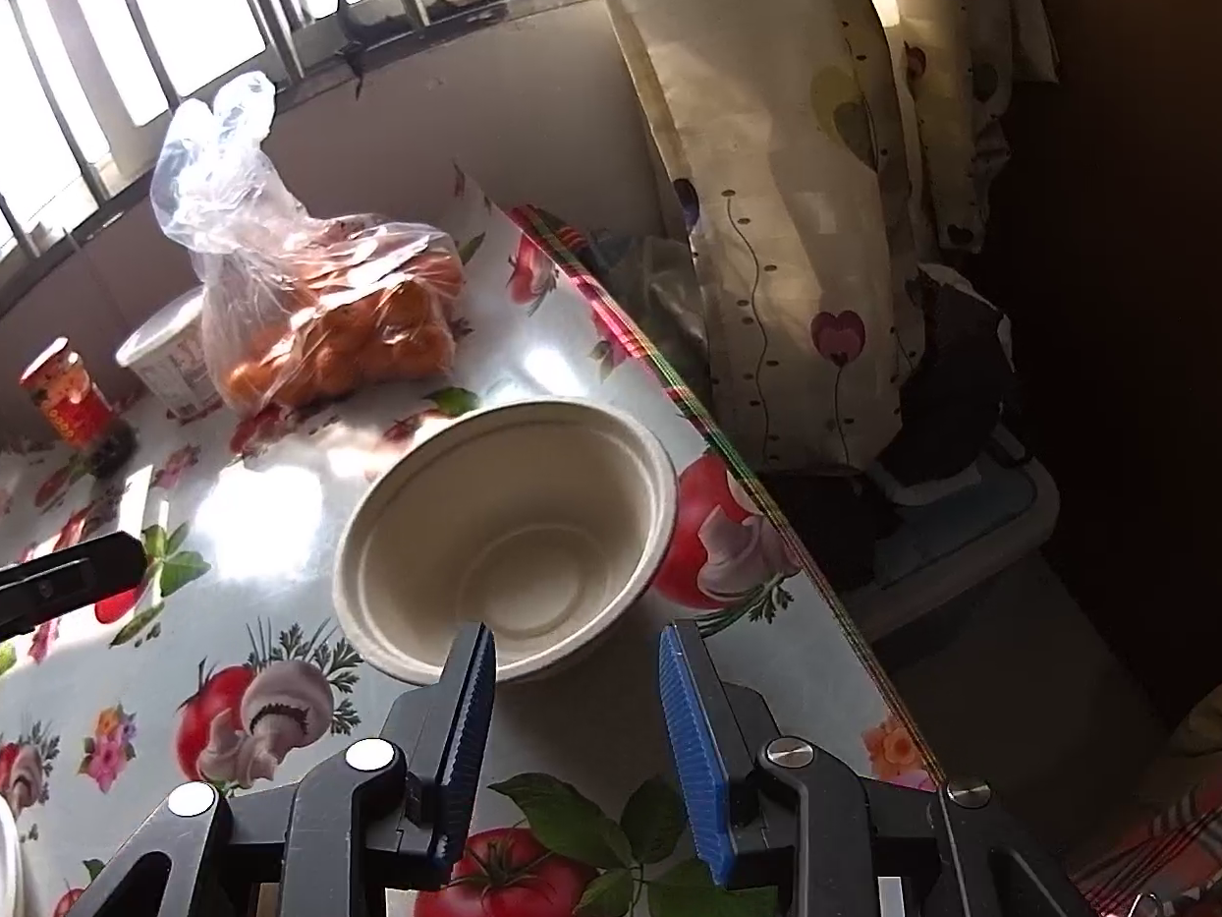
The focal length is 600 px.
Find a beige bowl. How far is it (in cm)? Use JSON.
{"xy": [531, 517], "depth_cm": 26.3}
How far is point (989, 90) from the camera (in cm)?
46.6
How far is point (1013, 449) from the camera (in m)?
0.592
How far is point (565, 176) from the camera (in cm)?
61.2
